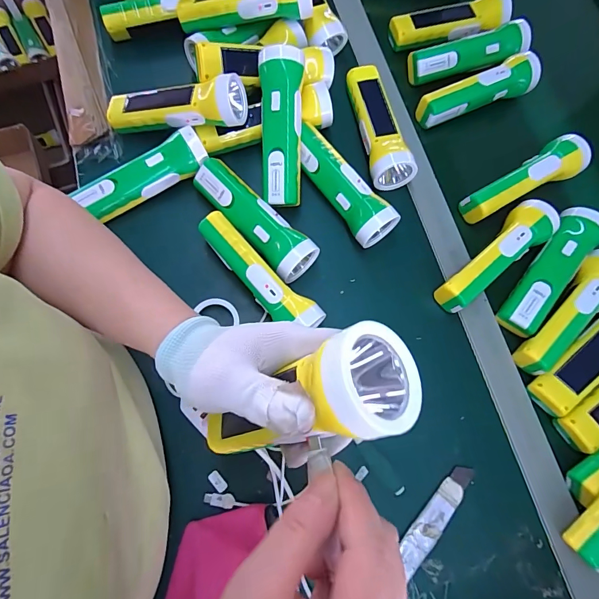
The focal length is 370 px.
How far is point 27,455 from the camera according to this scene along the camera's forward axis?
0.204 metres

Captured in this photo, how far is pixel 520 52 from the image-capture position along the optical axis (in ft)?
1.665

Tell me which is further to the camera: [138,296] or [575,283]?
[575,283]

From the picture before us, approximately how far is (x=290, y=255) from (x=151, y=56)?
14.66 inches

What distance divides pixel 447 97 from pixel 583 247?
0.811ft

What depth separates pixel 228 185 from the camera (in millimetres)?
412

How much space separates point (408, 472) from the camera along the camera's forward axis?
376 millimetres

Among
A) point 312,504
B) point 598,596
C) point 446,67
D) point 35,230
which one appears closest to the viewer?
point 312,504

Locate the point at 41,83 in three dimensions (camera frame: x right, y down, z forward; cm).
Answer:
(-68.7, -57.6, 96.2)

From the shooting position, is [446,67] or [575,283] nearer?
[575,283]

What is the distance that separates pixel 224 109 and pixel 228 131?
2.6 cm

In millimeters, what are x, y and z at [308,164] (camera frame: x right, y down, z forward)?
(11, -161, 439)

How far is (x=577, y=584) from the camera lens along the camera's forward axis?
37.1cm

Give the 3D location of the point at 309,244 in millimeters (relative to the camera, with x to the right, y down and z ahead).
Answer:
(10, -58, 393)

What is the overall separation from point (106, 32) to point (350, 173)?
390mm

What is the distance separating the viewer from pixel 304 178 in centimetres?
45.8

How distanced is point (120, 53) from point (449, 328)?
0.570 metres

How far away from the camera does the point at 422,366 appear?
16.46 inches

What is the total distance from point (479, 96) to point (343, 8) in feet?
1.246

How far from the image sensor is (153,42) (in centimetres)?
49.8

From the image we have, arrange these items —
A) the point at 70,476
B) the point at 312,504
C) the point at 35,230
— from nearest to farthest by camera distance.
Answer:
the point at 312,504, the point at 70,476, the point at 35,230

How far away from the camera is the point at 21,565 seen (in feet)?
0.620
